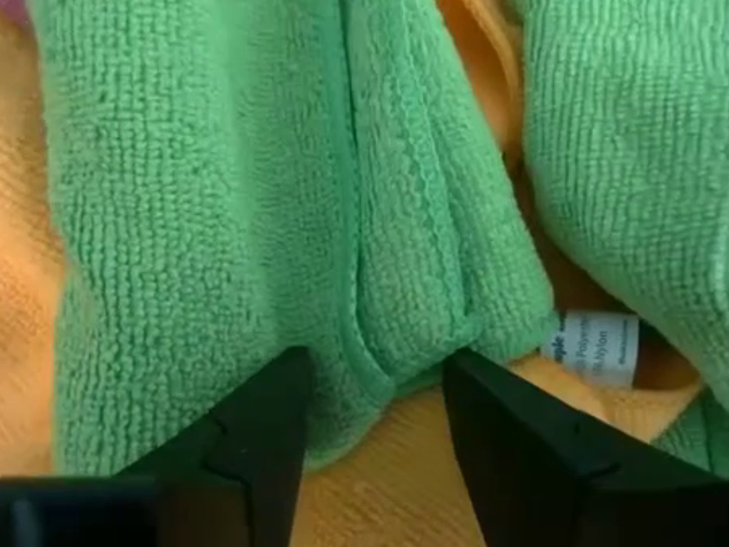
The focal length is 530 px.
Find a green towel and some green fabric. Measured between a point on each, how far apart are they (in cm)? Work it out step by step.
Green towel: at (692, 76), depth ≈ 10.0 cm
Green fabric: at (282, 206), depth ≈ 10.8 cm
Gap across the image ≈ 8.3 cm
Depth gap = 10.8 − 10.0 = 0.8 cm
Total distance = √(gap across the image² + depth gap²) = √(8.3² + 0.8²) = 8.3 cm
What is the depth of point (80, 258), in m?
0.099
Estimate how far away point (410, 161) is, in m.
0.103
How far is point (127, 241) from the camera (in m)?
0.099
